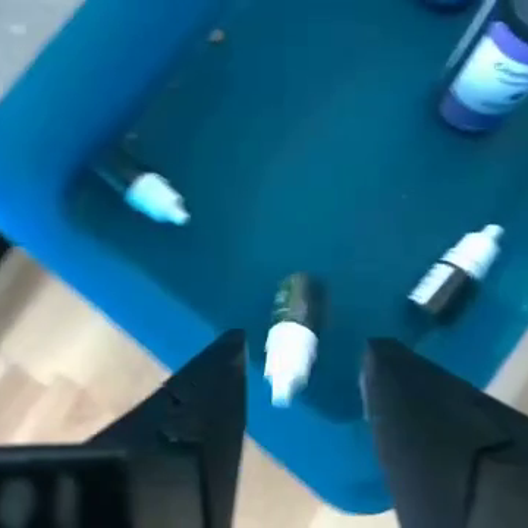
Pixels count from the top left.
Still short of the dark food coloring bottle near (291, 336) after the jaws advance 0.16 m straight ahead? No.
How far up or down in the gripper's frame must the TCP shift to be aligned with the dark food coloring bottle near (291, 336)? 0.034 m down.
